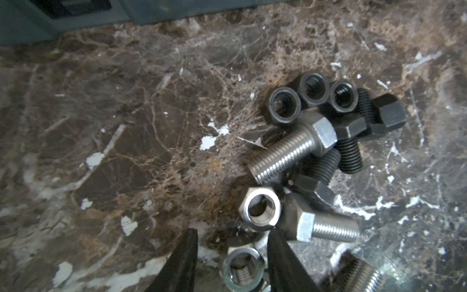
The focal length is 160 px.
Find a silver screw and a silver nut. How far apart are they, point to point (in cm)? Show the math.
Silver screw: pixel (291, 151), depth ≈ 9.2 cm
Silver nut: pixel (242, 268), depth ≈ 10.0 cm
Difference in the image plane ≈ 7.2 cm
Depth difference = 10.0 - 9.2 = 0.8 cm
Total distance = sqrt(difference in the image plane^2 + depth difference^2) = sqrt(7.2^2 + 0.8^2) = 7.2 cm
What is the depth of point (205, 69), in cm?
10.4
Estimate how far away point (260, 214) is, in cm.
10.5
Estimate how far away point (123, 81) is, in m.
0.097
